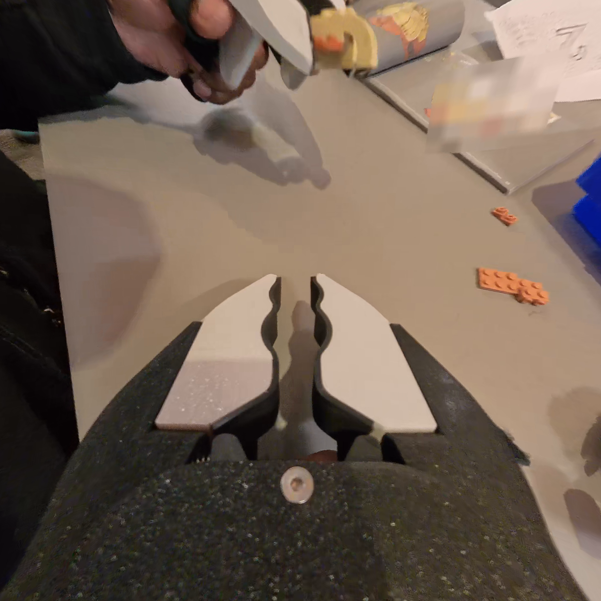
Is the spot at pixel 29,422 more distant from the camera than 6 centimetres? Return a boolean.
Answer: true
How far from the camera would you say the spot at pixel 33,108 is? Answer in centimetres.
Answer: about 23.6 centimetres
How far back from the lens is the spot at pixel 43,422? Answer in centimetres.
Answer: about 13.6 centimetres
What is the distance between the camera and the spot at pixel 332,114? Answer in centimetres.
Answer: about 26.1 centimetres
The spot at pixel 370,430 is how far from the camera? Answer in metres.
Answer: about 0.064 metres
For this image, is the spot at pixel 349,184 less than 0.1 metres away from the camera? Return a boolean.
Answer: false
